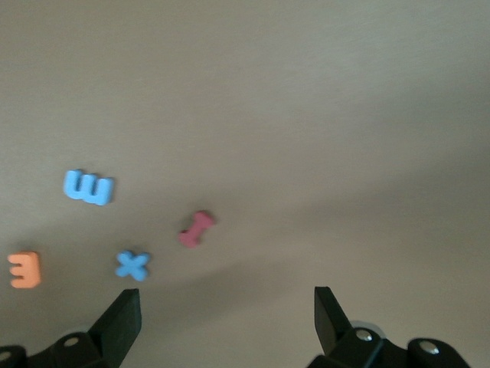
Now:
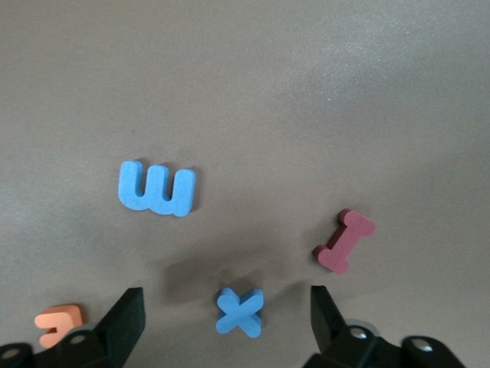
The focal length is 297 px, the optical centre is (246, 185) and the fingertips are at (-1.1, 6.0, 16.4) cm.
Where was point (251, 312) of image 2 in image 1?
[139, 265]
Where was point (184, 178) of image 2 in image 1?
[103, 183]
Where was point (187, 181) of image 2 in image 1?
[104, 185]
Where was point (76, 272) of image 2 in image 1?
[37, 232]
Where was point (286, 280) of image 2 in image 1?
[162, 249]
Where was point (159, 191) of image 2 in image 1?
[88, 189]
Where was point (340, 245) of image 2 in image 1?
[190, 232]
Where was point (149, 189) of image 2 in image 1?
[82, 188]
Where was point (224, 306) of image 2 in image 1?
[122, 260]
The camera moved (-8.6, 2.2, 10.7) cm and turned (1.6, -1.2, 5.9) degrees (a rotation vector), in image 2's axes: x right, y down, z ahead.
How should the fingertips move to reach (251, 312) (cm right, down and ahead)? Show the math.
In image 1: (139, 265)
Lens distortion: small
Without the rotation = (139, 265) rotated by (-1.6, 1.2, -5.9) degrees = (154, 284)
Parallax in x = 154 − 251 = -97 px
Pixels from centre = 154 − 246 = -92 px
Depth = (focal length × move right − pixels from centre × move ahead) ÷ parallax = (297 × (-8.6) − (-92) × 10.7) ÷ (-97) = (-2554.2 − (-984.4)) ÷ (-97) = -1569.8 ÷ (-97) = 16.2 cm
Right of the camera = (x − centre x) × depth ÷ focal length = (251 − 246) × 16.2 ÷ 297 = 0.3 cm
Down from the camera = (y − centre y) × depth ÷ focal length = (312 − 185) × 16.2 ÷ 297 = 6.9 cm
Offset = (right, down, depth) − fingertips = (0.3, 6.9, 16.2) − (-1.1, 6.0, 16.4) = (1.4, 0.9, -0.2) cm
Between the fingers? yes
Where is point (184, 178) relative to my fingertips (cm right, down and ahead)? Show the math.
In image 1: (103, 183)
Lens distortion: small
Without the rotation = (103, 183) rotated by (-1.6, 1.2, -5.9) degrees = (111, 206)
Parallax in x = 111 − 184 = -73 px
Pixels from centre = 111 − 246 = -135 px
Depth = (focal length × move right − pixels from centre × move ahead) ÷ parallax = (297 × (-8.6) − (-135) × 10.7) ÷ (-73) = (-2554.2 − (-1444.5)) ÷ (-73) = -1109.7 ÷ (-73) = 15.2 cm
Right of the camera = (x − centre x) × depth ÷ focal length = (184 − 246) × 15.2 ÷ 297 = -3.2 cm
Down from the camera = (y − centre y) × depth ÷ focal length = (178 − 185) × 15.2 ÷ 297 = -0.4 cm
Offset = (right, down, depth) − fingertips = (-3.2, -0.4, 15.2) − (-1.1, 6.0, 16.4) = (-2.1, -6.4, -1.2) cm
Between the fingers? no
